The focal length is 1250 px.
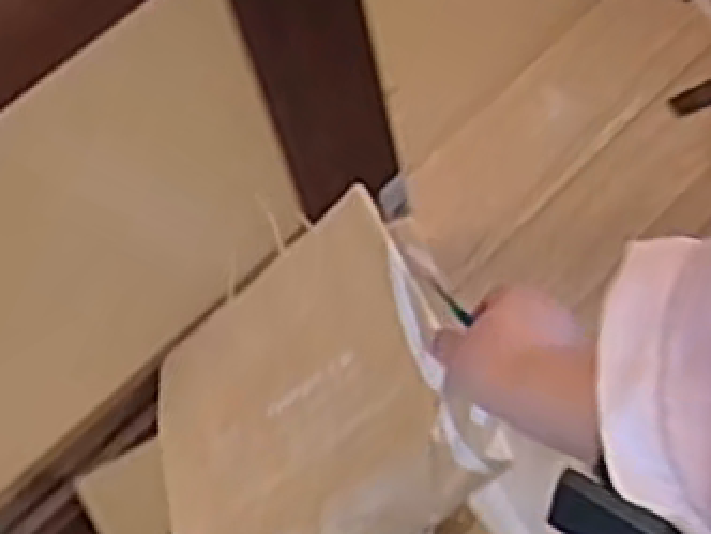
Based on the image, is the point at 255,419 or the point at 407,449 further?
the point at 255,419

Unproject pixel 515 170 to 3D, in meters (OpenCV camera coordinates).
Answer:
(0.244, -0.147, 1.901)

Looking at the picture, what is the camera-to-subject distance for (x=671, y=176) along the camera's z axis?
6.216 feet

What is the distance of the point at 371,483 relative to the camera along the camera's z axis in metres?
0.85

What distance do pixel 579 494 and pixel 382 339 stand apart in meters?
0.30

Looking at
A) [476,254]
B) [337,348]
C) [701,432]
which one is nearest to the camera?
[701,432]

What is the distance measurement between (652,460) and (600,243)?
1.39 metres

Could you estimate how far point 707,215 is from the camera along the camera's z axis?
1834 mm

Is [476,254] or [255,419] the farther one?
[476,254]

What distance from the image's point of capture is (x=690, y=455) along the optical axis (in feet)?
1.68

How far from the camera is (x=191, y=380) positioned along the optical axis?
1.03m

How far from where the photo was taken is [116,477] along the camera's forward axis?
1447 millimetres

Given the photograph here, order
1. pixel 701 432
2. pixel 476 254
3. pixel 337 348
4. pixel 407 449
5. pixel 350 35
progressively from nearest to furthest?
pixel 701 432
pixel 407 449
pixel 337 348
pixel 350 35
pixel 476 254

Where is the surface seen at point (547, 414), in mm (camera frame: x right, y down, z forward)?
(103, 79, 663)

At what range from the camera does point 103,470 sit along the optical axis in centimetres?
144.6

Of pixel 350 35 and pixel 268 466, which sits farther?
pixel 350 35

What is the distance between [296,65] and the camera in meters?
1.31

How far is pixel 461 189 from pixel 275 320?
0.95 metres

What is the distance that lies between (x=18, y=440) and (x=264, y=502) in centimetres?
97.0

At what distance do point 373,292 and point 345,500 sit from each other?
0.15 m

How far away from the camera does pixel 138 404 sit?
4.711 feet

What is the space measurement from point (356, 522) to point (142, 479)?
0.63m

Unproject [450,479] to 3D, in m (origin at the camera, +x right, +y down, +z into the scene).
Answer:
(0.064, 0.143, 0.835)
